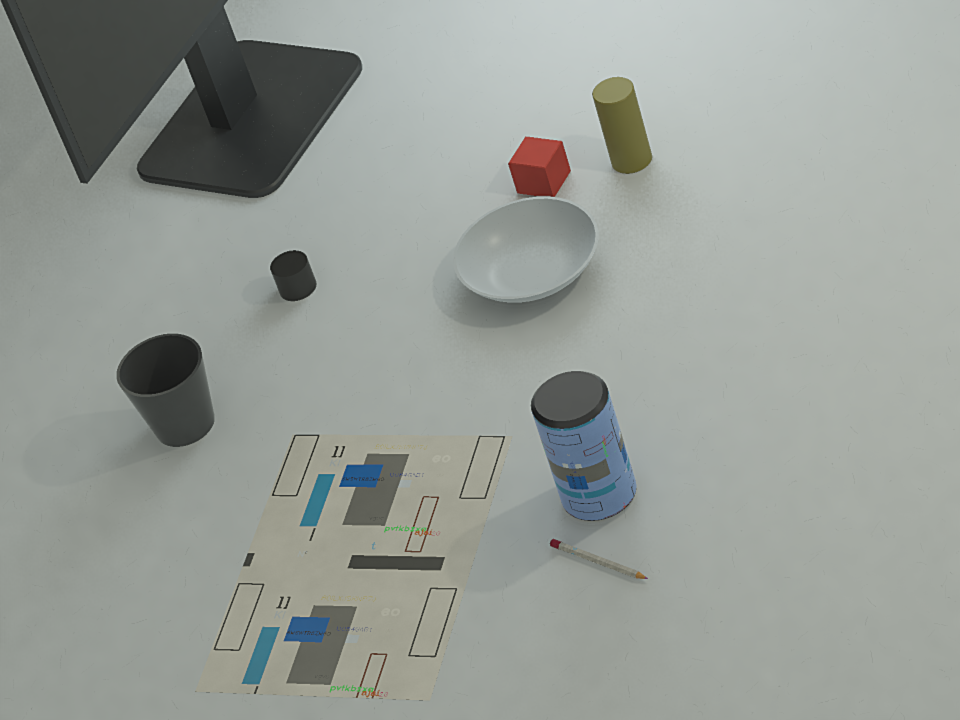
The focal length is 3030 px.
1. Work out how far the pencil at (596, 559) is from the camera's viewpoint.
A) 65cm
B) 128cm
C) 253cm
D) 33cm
C) 253cm
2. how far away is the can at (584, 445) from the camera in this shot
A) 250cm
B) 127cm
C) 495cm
A) 250cm
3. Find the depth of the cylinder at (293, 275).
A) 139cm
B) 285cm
B) 285cm
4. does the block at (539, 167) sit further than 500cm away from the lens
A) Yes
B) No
B) No
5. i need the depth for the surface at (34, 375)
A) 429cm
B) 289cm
B) 289cm
